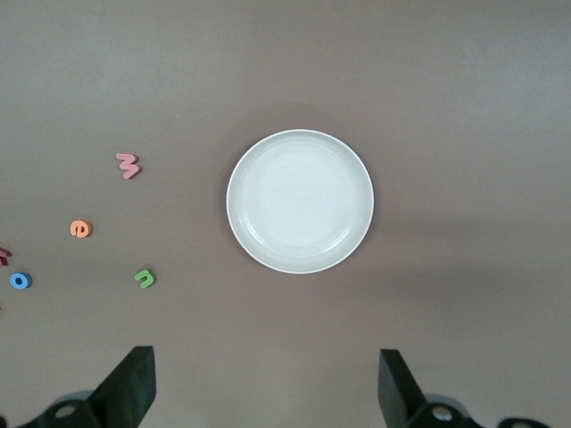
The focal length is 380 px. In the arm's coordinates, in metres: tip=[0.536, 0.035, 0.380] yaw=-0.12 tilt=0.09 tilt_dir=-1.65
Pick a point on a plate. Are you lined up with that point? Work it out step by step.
Plate: pixel (300, 192)
Where the gripper would land: (283, 206)
Offset right in the image: about 0.023 m
Offset up in the image: about 0.018 m
Image right, in the arm's axes = (cos(yaw), sin(yaw)) = (cos(-0.12), sin(-0.12)) = (0.993, -0.120)
Image up, in the arm's axes = (-sin(yaw), cos(yaw)) = (0.120, 0.993)
Move = offset right * image right + offset up * image up = 0.023 * (0.993, -0.120) + 0.018 * (0.120, 0.993) = (0.025, 0.015) m
New position = tip + move = (0.536, 0.035) + (0.025, 0.015) = (0.561, 0.050) m
Distance to move = sqrt(0.025^2 + 0.015^2) = 0.029 m
Lined up (within 0.02 m)? 0.029 >= 0.02, so no
